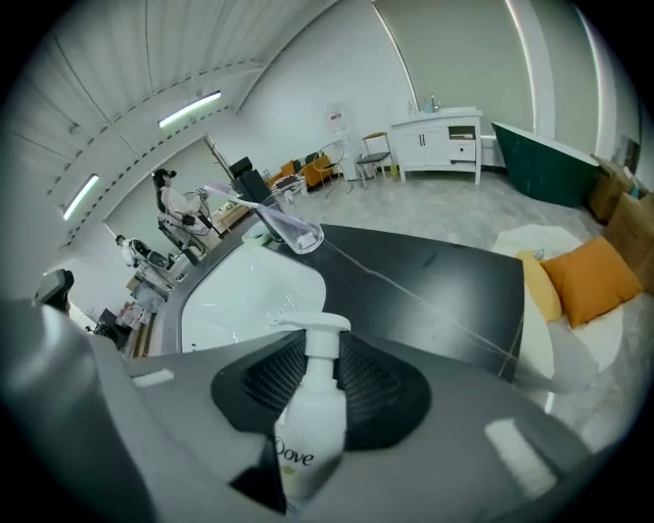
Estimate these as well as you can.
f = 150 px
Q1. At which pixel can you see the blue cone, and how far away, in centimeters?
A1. Not in view.

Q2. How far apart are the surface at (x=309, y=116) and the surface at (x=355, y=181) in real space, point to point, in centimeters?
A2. About 150 cm.

